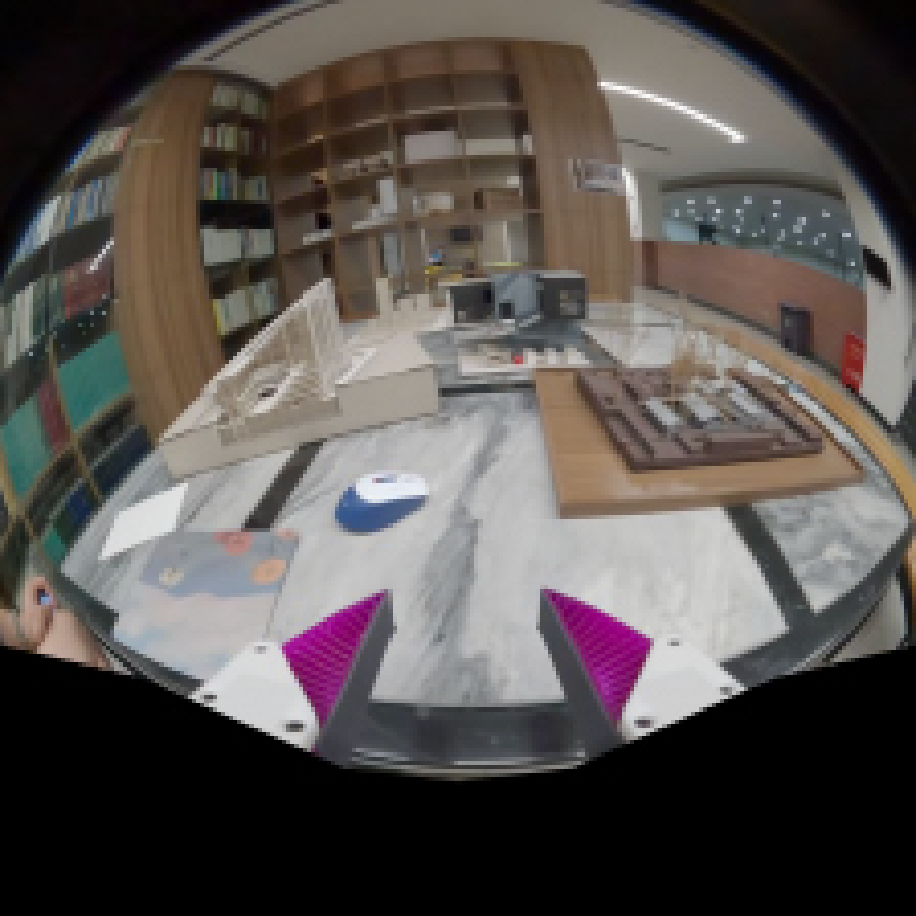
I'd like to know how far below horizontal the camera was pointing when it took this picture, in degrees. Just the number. 32
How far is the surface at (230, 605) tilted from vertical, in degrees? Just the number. 89
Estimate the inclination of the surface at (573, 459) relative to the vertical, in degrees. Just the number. 89
